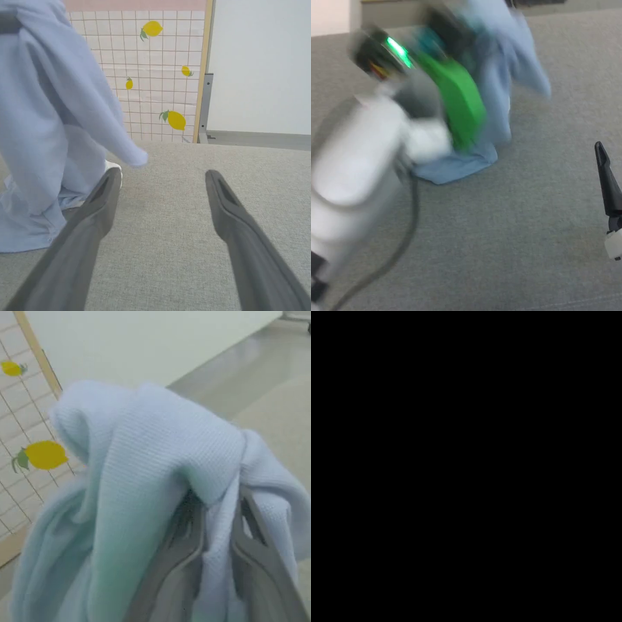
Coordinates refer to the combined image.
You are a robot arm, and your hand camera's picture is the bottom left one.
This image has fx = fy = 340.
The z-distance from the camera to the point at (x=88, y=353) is 38.1 in.
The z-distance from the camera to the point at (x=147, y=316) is 40.5 in.
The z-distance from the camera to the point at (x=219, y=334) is 46.6 in.
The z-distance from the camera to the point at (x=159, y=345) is 43.1 in.
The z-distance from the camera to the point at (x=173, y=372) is 46.1 in.
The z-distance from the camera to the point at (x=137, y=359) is 42.1 in.
